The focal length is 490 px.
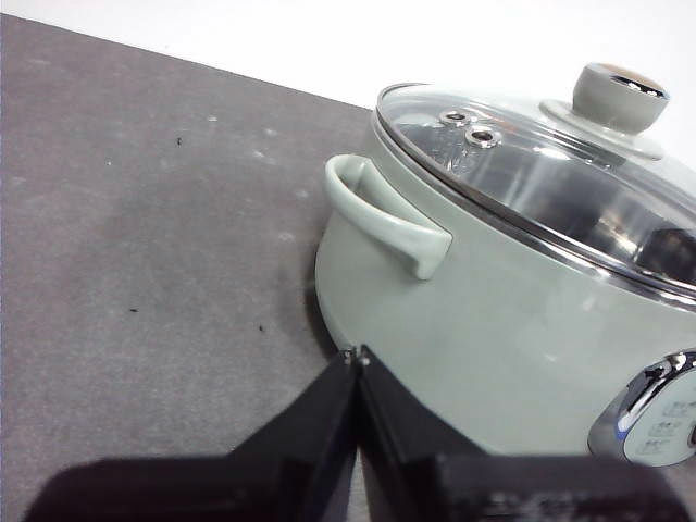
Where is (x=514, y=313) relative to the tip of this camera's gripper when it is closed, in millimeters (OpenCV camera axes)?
(65, -5, 70)

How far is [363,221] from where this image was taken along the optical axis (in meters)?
0.209

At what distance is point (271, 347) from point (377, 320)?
77mm

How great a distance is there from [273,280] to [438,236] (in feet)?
0.543

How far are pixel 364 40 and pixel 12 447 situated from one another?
2.260ft

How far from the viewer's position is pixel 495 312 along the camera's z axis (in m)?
0.207

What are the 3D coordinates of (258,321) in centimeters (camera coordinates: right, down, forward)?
(-6.0, 3.7, 30.3)

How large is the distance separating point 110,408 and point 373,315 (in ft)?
0.422

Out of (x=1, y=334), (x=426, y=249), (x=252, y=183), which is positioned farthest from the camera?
(x=252, y=183)

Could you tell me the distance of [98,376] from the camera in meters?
0.237

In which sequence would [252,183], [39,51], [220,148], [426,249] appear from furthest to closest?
[39,51]
[220,148]
[252,183]
[426,249]

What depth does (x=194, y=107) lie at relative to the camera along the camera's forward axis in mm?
555

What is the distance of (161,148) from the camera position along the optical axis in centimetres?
44.9

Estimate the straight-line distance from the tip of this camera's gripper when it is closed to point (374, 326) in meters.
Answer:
0.115

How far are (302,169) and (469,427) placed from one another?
347 millimetres

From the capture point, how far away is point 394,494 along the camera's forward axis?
7.9 centimetres

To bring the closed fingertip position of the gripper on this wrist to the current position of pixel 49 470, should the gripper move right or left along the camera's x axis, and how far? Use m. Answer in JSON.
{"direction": "left", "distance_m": 0.122}

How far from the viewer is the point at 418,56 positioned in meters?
0.764

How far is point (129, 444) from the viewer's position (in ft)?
0.706

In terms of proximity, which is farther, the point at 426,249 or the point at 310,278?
the point at 310,278

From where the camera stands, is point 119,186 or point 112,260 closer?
point 112,260

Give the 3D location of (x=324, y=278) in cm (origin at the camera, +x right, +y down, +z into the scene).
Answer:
(-1.9, 1.0, 29.1)

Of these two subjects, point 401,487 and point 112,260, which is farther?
point 112,260

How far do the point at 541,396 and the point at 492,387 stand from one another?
0.020 m

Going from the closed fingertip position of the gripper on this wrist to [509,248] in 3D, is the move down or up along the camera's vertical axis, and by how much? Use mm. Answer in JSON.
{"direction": "up", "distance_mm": 32}

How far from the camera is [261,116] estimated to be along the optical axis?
1.966 ft

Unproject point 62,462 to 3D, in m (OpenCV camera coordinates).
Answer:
(-0.119, 0.081, 0.200)
